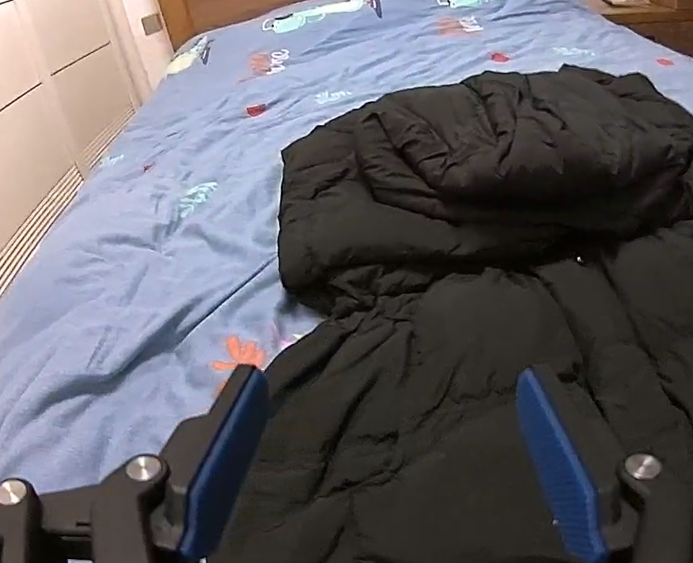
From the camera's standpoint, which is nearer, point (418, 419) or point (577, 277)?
point (418, 419)

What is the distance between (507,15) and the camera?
1197 mm

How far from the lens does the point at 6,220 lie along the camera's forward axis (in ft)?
3.386

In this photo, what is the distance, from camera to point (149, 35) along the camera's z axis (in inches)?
69.06

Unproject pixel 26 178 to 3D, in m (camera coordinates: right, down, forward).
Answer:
(-0.904, -0.264, 1.125)

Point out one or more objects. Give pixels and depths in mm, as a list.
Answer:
- blue printed bedspread (124, 266): 567 mm
- black puffer jacket (559, 329): 312 mm

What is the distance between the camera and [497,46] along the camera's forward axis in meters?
0.991

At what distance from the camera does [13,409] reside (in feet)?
1.317

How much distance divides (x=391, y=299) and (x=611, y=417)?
0.641 feet

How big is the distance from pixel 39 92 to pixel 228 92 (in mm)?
663

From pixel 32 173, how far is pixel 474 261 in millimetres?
1290

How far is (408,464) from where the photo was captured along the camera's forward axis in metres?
0.272

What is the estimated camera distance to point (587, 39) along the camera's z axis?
0.939 meters

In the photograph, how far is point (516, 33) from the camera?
1.048 metres

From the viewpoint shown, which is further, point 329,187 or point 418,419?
point 329,187

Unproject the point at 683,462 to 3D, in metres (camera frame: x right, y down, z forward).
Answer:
(0.188, 0.109, 0.215)

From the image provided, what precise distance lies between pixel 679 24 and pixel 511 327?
6.053ft

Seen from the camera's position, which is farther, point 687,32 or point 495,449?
point 687,32
